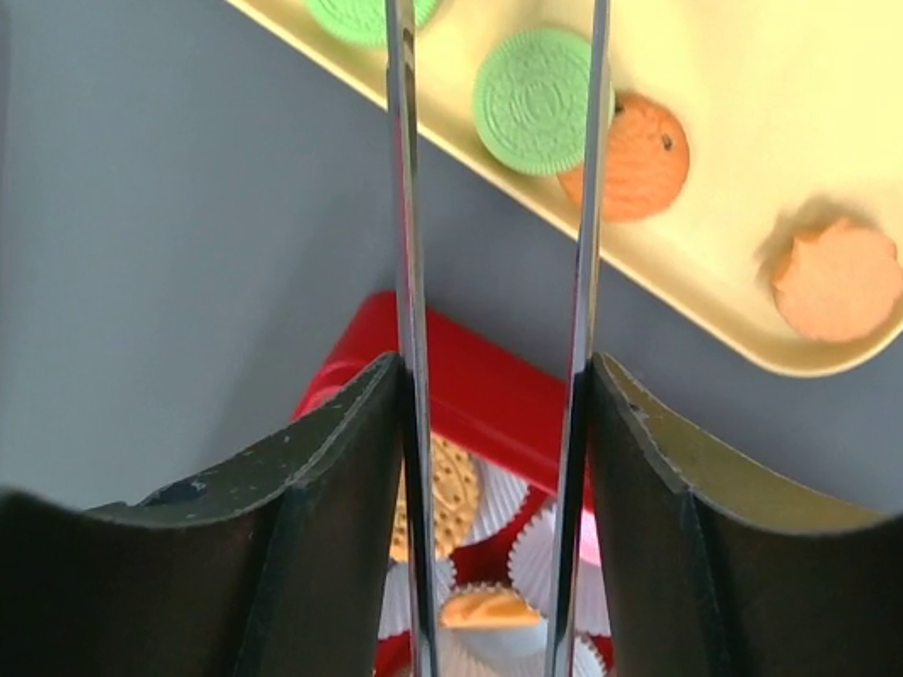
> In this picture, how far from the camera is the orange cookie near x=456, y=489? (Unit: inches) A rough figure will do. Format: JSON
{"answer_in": 10}
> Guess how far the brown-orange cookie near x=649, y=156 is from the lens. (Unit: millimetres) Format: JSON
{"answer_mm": 212}
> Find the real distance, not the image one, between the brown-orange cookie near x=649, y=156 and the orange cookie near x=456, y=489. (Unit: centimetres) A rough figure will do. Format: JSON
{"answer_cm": 14}
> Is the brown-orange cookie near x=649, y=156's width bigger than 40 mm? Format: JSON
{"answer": false}
